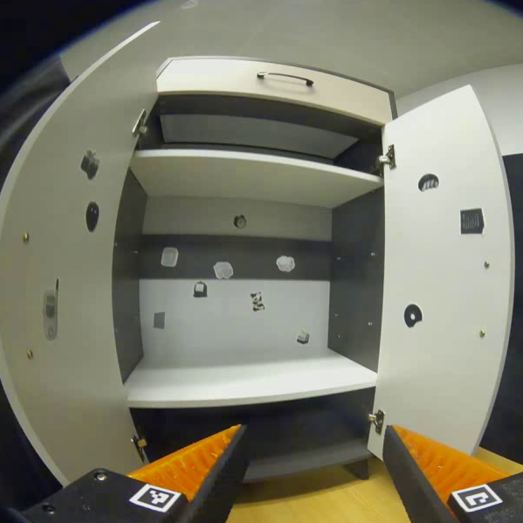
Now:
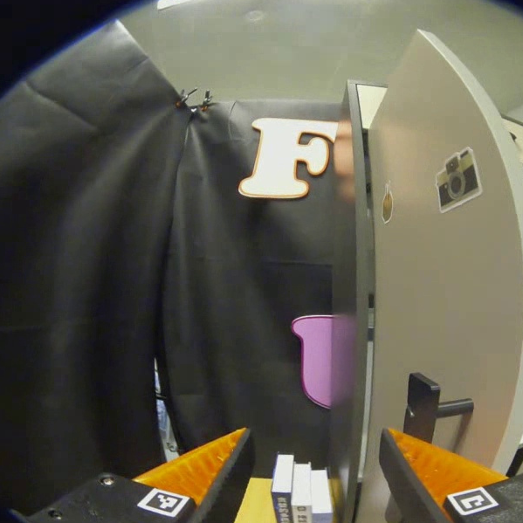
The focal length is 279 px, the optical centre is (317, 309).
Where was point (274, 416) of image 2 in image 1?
hidden
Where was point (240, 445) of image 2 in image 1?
on the gripper
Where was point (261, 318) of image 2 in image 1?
hidden
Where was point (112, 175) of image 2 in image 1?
out of view
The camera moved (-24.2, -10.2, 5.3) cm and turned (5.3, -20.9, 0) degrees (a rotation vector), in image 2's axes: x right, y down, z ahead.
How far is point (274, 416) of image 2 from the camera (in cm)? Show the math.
In image 1: hidden, so can't triangulate
Depth by eye ≈ 70.1 cm
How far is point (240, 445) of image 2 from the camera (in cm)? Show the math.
In image 1: it moves with the camera, so can't triangulate
Depth by eye ≈ 11.5 cm
